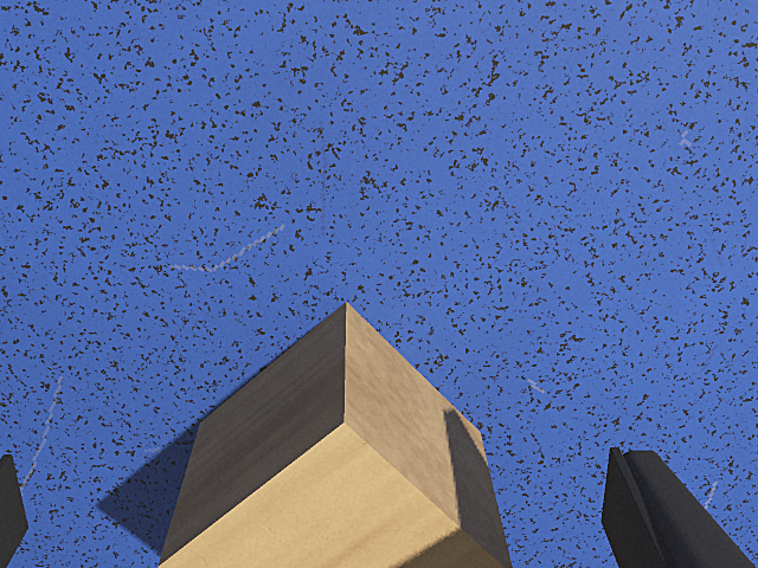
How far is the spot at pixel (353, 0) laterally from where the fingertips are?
0.6 centimetres right
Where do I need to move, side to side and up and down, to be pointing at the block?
0.4 centimetres right / 0.1 centimetres up
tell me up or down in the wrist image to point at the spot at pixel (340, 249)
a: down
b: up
b: up
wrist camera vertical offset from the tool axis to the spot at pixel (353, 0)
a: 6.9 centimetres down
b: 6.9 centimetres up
b: 6.9 centimetres up
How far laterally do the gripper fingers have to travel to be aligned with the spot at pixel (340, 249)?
0.3 centimetres right
